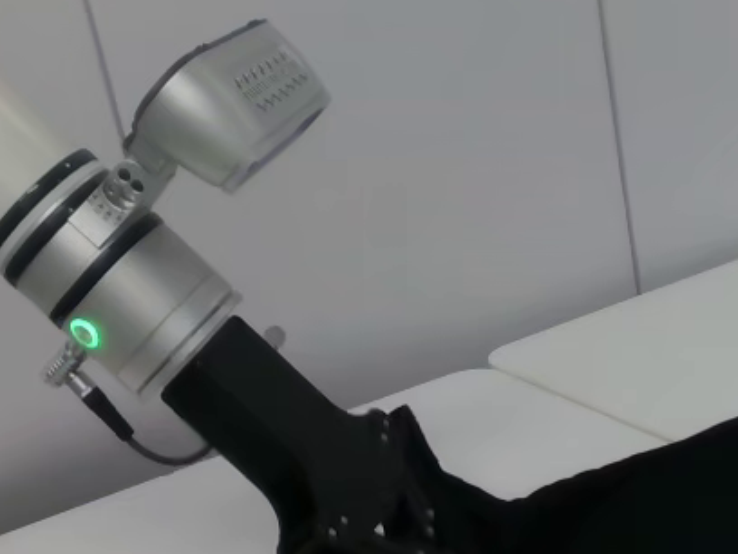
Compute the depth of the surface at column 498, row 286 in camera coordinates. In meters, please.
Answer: I'd estimate 0.915 m.
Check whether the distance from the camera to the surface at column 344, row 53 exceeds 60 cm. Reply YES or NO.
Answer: YES
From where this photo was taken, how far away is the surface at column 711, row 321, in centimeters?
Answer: Approximately 83.9 cm.
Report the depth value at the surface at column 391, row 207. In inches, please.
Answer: The depth is 33.9 in.
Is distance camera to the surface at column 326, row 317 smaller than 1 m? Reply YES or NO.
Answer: YES
